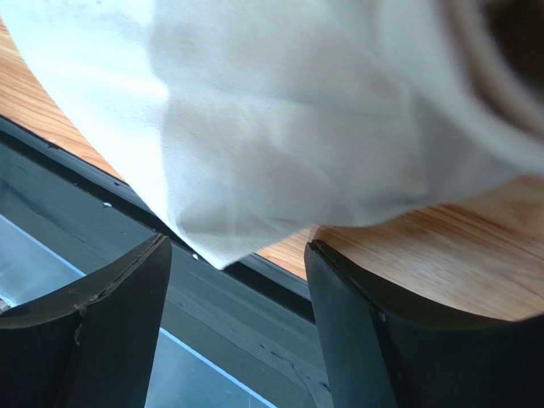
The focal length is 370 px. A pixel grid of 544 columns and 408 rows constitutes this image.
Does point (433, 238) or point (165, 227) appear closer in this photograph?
point (433, 238)

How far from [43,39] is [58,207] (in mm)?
177

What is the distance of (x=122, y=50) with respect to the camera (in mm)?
107

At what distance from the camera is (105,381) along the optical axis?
0.260ft

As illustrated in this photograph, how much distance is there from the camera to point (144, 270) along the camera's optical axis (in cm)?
11.0

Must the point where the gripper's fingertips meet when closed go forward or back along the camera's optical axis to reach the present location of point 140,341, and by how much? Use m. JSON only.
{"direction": "back", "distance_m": 0.043}

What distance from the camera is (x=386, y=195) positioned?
0.340ft

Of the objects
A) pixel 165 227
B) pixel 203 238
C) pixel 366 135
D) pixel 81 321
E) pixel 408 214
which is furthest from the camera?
pixel 165 227

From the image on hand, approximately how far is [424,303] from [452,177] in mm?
33

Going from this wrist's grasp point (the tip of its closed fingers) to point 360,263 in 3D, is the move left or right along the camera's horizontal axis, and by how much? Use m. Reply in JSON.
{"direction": "right", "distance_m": 0.048}

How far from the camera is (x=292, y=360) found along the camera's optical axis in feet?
0.70

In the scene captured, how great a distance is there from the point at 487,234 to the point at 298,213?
0.06 m

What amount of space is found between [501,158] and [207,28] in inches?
3.06

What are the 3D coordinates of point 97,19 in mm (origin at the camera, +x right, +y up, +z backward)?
(-53, 56, -106)

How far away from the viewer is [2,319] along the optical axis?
0.06 metres

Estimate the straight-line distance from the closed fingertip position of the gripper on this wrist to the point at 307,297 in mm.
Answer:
52

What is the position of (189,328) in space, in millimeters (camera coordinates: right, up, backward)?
(-60, -91, -261)

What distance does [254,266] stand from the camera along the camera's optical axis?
186mm

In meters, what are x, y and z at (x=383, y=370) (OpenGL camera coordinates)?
(0.022, -0.033, -0.073)

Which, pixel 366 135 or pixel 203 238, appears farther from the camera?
pixel 203 238

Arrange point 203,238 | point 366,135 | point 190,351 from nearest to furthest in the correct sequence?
point 366,135
point 203,238
point 190,351

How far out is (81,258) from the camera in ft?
0.97

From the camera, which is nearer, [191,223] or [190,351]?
[191,223]

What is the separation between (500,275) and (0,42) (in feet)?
0.82

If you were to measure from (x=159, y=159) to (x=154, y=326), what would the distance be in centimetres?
5.8

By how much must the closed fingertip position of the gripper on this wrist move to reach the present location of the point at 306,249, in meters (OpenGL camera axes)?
(0.028, -0.002, -0.004)

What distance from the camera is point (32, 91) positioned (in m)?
0.20
